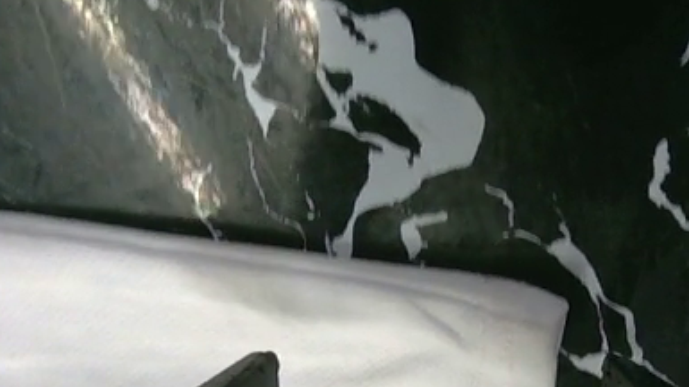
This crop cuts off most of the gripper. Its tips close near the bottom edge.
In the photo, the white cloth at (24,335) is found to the left of the gripper.
